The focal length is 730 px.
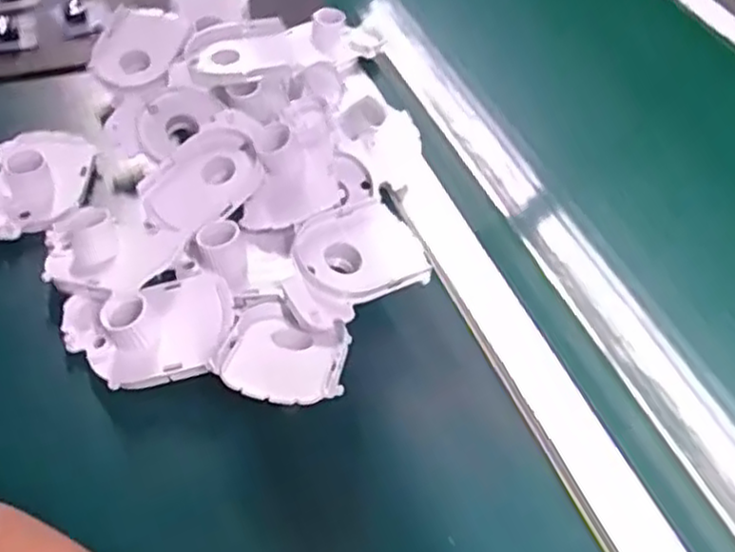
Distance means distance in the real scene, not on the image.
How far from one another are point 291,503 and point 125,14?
0.412 m

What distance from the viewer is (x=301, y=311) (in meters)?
0.420

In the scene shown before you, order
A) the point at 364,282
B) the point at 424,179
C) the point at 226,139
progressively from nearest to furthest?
1. the point at 364,282
2. the point at 226,139
3. the point at 424,179

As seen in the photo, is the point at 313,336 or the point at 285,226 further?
the point at 285,226

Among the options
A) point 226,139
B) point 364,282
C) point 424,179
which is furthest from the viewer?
point 424,179

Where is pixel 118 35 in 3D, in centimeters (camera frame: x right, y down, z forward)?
(-19.7, -19.0, 57.1)

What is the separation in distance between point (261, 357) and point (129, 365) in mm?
75

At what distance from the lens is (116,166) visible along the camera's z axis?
0.523 metres

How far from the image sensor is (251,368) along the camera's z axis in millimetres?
382

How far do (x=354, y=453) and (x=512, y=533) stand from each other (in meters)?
0.093

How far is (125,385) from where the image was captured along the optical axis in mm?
403

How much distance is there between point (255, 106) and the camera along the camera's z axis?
54.3 centimetres

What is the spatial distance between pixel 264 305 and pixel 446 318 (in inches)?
4.37

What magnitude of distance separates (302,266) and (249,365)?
80 mm

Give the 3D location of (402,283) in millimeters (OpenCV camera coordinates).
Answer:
(22, 4, 446)

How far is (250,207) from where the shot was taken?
0.476 m

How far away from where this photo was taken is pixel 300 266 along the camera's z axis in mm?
439

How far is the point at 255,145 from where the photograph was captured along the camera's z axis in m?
0.479

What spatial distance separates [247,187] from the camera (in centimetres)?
47.9

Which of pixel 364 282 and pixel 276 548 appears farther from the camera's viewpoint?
pixel 364 282

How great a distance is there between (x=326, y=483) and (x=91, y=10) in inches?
17.62

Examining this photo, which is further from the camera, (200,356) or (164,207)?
(164,207)

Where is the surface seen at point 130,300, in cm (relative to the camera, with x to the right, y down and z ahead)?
(-13.4, 1.4, 40.8)
